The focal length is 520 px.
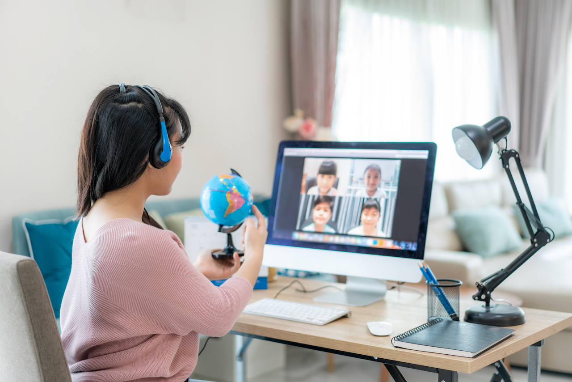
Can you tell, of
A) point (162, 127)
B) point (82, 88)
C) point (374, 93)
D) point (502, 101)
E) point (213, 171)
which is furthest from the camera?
point (502, 101)

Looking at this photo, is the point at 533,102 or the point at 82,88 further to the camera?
the point at 533,102

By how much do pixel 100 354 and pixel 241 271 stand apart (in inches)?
12.9

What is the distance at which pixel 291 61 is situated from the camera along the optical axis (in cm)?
356

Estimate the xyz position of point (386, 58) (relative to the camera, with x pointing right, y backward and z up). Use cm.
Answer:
(76, -391, 99)

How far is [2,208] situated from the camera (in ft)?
7.11

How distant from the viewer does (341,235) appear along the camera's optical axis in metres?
1.53

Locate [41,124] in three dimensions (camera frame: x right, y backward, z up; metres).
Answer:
(-1.07, -2.27, 0.29)

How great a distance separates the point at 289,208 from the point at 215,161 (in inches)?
61.8

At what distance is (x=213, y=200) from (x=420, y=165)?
59 centimetres

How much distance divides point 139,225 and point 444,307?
781 mm

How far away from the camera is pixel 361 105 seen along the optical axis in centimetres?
386

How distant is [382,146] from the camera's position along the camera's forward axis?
4.98 feet

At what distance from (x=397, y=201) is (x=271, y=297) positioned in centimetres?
49

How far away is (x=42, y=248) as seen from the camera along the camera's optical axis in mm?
2045

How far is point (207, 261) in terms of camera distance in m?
1.36

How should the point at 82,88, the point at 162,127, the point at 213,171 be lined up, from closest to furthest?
the point at 162,127, the point at 82,88, the point at 213,171

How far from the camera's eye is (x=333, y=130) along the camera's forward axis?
3633mm

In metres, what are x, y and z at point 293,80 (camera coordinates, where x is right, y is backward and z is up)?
(0.05, -3.54, 0.75)

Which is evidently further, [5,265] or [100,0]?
[100,0]

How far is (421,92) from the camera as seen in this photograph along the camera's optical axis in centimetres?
411

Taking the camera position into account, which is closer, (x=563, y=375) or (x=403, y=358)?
(x=403, y=358)

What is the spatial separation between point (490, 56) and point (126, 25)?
381 cm
